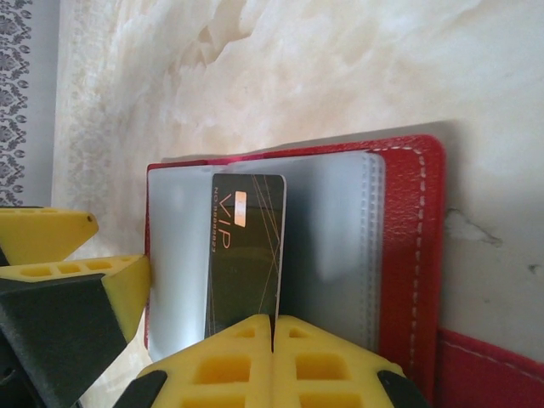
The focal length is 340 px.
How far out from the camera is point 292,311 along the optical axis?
101 millimetres

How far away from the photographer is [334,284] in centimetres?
9.0

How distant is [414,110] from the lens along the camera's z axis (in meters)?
0.08

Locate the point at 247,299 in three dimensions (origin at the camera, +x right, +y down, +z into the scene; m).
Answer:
(-0.008, 0.028, 0.103)

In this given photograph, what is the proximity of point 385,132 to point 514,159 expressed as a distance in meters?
0.03

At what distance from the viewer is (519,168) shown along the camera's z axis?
0.06 meters

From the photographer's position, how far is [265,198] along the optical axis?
3.88 inches

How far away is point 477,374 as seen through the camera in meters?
0.07

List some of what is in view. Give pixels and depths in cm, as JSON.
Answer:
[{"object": "black credit card", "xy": [246, 246], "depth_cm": 10.4}]

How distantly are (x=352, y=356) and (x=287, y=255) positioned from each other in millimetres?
40

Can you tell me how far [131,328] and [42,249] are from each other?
0.12 m

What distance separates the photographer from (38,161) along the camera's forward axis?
57.6cm

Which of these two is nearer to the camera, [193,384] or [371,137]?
[193,384]

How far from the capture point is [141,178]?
217 millimetres

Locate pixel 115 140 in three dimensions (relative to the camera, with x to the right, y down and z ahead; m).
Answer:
(-0.126, -0.054, 0.266)

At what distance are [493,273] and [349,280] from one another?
32 millimetres

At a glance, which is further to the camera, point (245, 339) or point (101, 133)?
point (101, 133)
